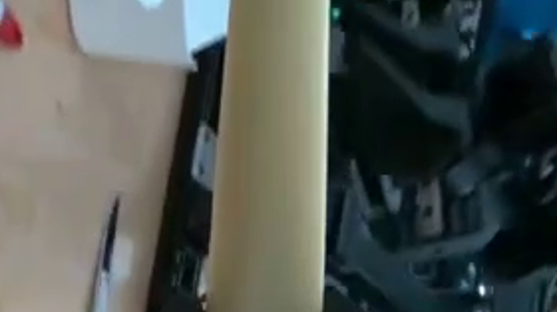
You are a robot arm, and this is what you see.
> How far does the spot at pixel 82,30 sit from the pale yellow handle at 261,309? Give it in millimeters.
345
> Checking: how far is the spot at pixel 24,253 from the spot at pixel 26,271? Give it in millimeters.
12
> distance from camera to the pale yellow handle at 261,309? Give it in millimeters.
90
